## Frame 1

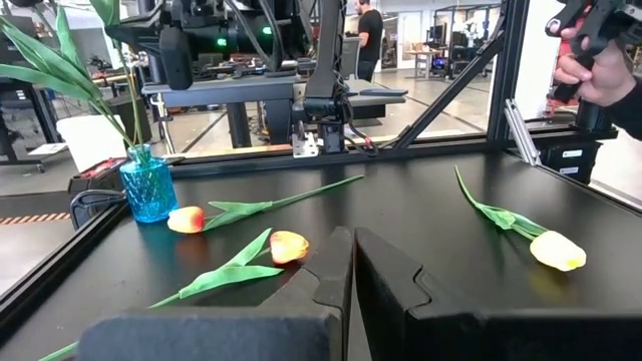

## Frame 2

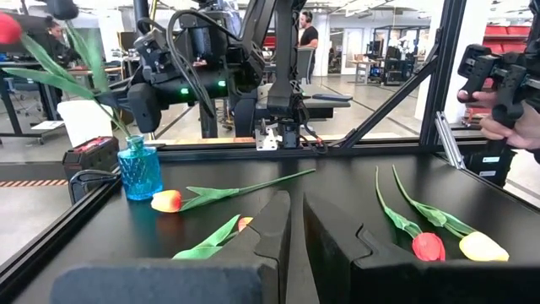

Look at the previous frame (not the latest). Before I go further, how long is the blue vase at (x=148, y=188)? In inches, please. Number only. 4.4
